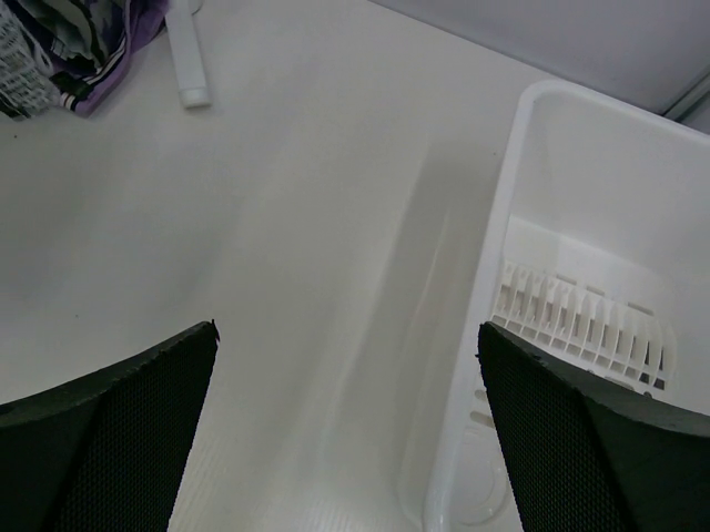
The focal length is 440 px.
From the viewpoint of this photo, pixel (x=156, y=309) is 0.374 meters away.
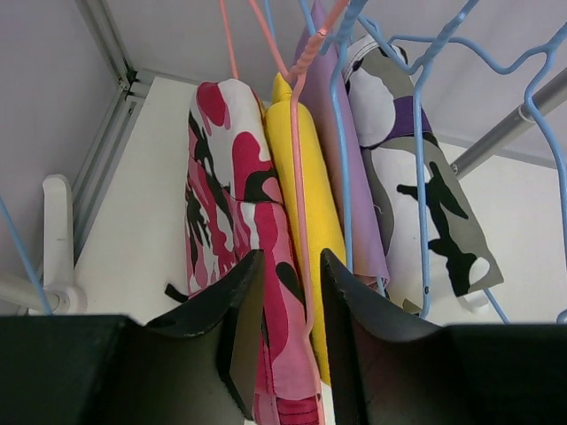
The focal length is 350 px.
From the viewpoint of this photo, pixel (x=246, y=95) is 0.291 meters away.
